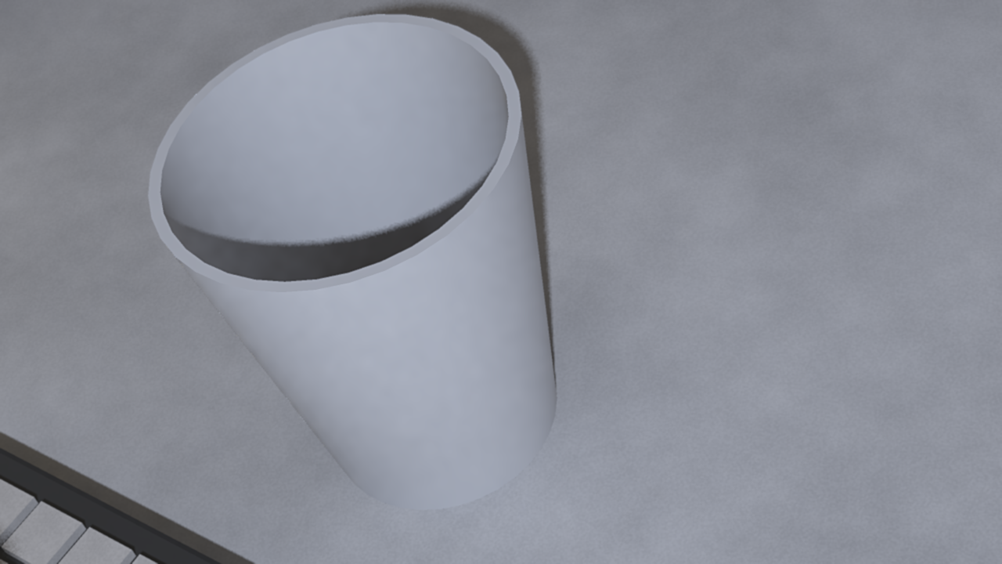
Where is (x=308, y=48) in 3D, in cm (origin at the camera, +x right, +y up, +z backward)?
(-4.8, 5.9, -45.2)

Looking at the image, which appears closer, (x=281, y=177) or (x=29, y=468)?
(x=281, y=177)

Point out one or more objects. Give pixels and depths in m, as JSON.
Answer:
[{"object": "cup", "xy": [356, 192], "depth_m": 0.482}]

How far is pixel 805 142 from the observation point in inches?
21.05

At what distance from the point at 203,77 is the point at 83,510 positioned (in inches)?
7.39

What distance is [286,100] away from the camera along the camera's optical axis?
459mm

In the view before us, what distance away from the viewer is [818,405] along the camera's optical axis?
471mm

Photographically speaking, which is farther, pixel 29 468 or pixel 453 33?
pixel 29 468

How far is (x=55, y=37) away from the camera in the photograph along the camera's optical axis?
0.654m

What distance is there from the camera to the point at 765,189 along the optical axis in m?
0.526

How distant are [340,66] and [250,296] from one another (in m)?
0.083

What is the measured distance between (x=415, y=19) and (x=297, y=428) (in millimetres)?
128

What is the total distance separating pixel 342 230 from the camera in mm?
487

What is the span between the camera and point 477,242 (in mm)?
403

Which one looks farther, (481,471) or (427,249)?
(481,471)

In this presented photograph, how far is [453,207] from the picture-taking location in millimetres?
482

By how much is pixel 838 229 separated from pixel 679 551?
11.2 centimetres

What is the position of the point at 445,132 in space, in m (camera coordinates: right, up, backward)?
(-0.014, 0.038, -0.464)
